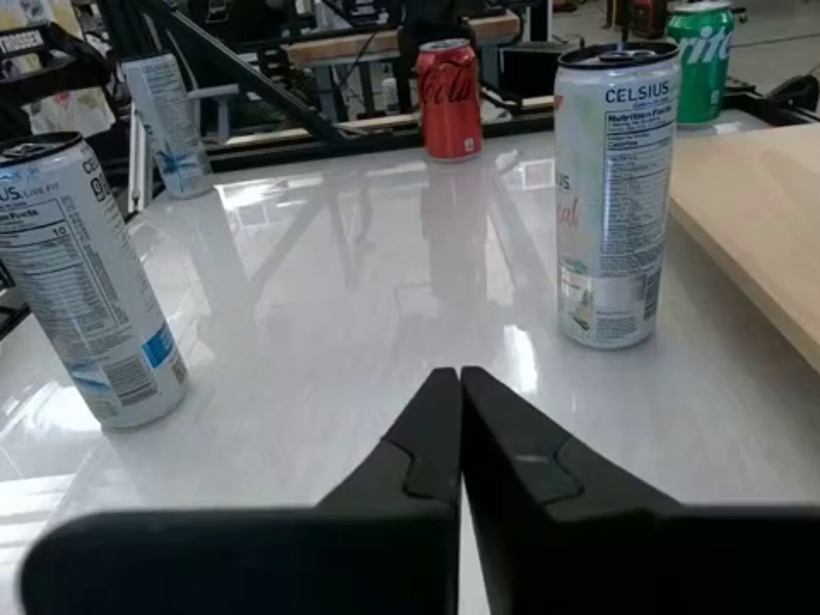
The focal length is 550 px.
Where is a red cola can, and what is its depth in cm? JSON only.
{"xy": [445, 65], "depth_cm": 59.0}
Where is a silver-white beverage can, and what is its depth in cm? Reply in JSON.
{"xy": [152, 74], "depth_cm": 59.0}
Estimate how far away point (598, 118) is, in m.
0.251
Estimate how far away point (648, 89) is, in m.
0.242
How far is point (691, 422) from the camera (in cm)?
26.6
